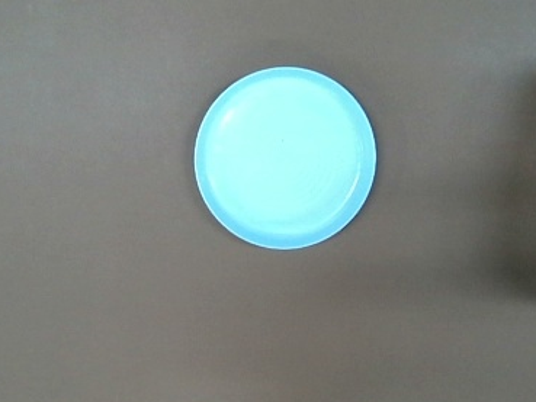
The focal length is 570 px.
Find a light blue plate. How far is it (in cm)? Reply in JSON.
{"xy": [285, 163], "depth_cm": 59.1}
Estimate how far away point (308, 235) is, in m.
0.60
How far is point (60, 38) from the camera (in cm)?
58.2
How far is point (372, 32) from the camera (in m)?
0.57
